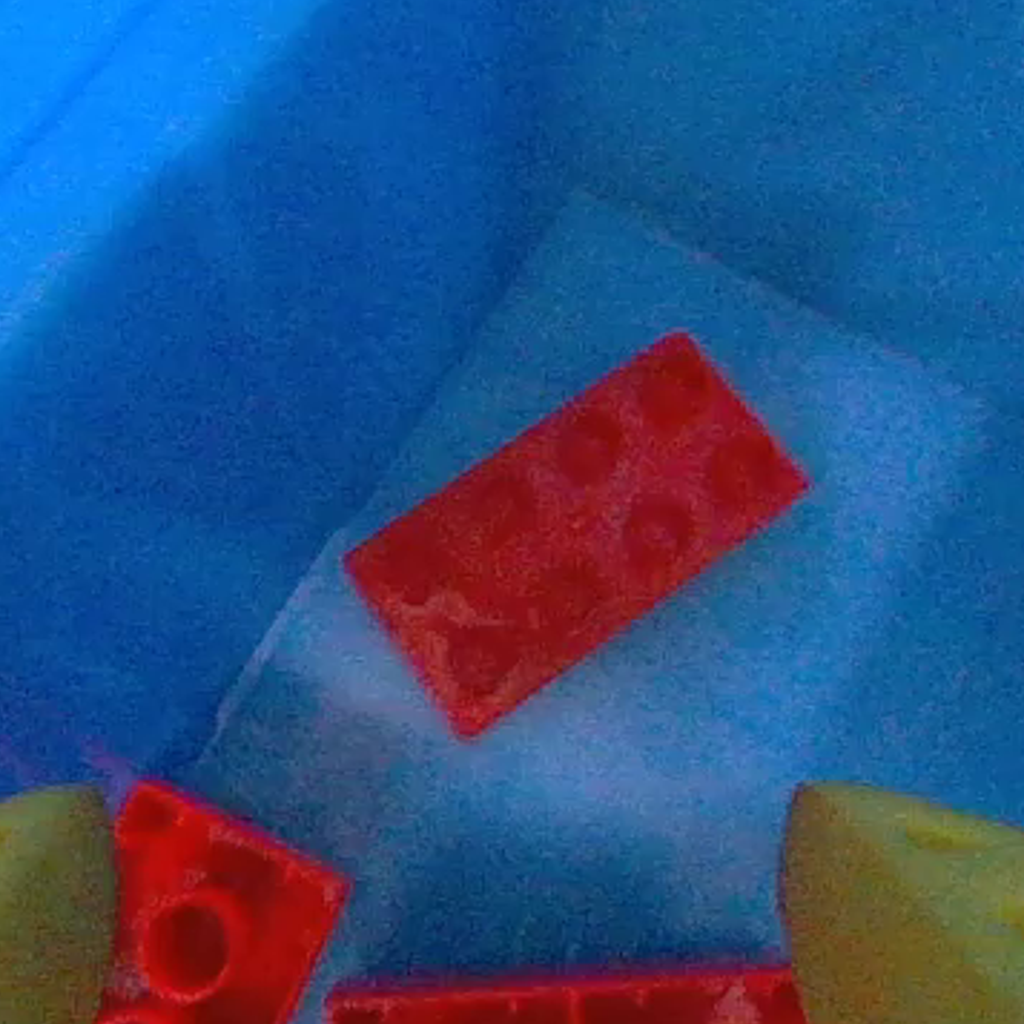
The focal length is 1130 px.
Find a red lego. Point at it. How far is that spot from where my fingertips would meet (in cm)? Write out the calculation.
Where the fingertips would meet: at (445, 841), depth ≈ 9.3 cm
Red lego: at (612, 500), depth ≈ 16.4 cm
Forward = object depth - fingertip depth = 16.4 - 9.3 = 7.1 cm
Right of the fingertips ≈ 2.5 cm
Down from the fingertips ≈ -2.4 cm
Total distance = √(forward² + right² + down²) = √(7.1² + 2.5² + (-2.4)²) = 7.9 cm
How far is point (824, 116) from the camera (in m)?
0.153
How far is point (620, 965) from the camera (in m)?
0.156
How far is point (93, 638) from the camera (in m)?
0.115
